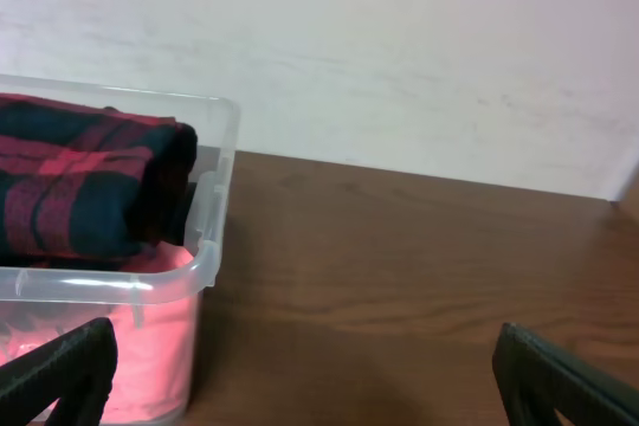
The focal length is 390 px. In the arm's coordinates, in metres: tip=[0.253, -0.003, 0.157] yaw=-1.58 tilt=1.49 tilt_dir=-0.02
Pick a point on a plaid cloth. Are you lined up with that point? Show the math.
Plaid cloth: pixel (59, 173)
Going straight down, the gripper lands: below the image
Error right in the image ≈ -0.113 m
Error up in the image ≈ 0.094 m
Image right, in the arm's axes = (cos(yaw), sin(yaw)) = (cos(-1.58), sin(-1.58)) = (-0.009, -1.000)
Image up, in the arm's axes = (-sin(yaw), cos(yaw)) = (1.000, -0.009)
Move = error right * image right + error up * image up = -0.113 * (-0.009, -1.000) + 0.094 * (1.000, -0.009) = (0.095, 0.112) m
New position = tip + move = (0.253, -0.003) + (0.095, 0.112) = (0.348, 0.109) m
Distance to move = sqrt(0.095^2 + 0.112^2) = 0.147 m
Lined up (within 0.02 m)? 0.147 >= 0.02, so no
